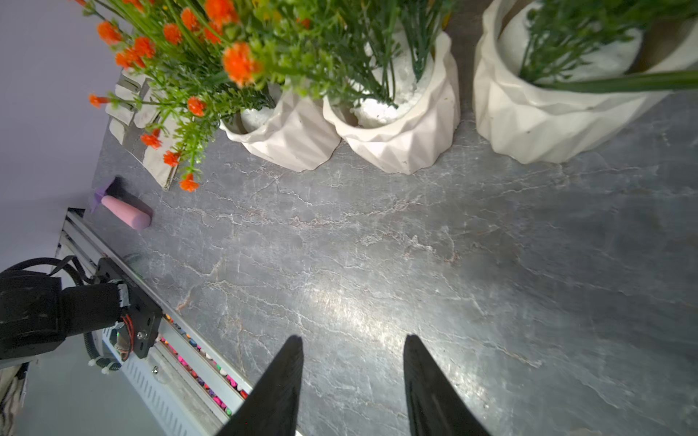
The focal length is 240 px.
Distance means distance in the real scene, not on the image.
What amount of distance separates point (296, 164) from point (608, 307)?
0.811ft

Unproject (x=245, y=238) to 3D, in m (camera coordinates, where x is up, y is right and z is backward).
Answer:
(-0.030, -0.125, -0.289)

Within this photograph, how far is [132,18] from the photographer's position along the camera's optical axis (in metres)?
0.12

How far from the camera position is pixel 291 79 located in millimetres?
79

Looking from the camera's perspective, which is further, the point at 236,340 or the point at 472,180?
the point at 236,340

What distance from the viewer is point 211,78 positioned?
13.4cm

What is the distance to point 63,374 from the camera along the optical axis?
0.45 metres

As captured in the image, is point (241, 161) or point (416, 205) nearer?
point (416, 205)

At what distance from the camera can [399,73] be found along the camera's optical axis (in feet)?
0.46

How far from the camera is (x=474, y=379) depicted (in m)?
0.18

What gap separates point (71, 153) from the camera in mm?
478

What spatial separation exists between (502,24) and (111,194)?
607mm

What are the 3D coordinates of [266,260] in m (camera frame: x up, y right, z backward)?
(-0.051, -0.093, -0.272)

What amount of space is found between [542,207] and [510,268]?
0.149 ft

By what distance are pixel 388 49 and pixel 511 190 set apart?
0.438ft

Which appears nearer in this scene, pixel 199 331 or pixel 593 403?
pixel 593 403

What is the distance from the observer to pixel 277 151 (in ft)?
0.68

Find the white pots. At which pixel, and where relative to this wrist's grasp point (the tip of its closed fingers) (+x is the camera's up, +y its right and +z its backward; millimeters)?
[404, 132], offset (95, 32, -51)
